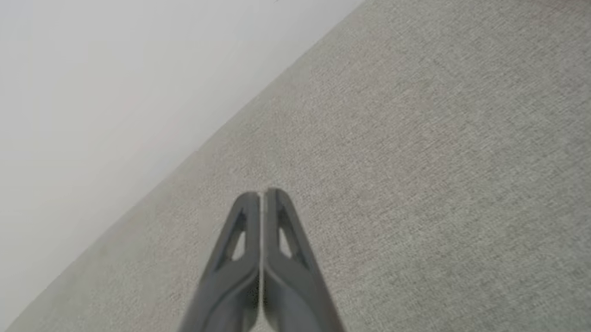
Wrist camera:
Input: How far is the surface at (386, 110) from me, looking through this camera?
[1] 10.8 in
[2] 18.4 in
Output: [1]
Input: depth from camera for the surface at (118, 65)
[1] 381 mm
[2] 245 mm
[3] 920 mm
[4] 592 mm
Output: [4]
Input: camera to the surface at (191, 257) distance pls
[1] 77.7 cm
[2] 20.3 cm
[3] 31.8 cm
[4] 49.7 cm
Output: [3]
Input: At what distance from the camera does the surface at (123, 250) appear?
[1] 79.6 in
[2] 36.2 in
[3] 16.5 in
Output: [3]
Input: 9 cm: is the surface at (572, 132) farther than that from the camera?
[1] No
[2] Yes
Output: [2]
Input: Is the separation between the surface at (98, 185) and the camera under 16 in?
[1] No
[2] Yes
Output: [1]
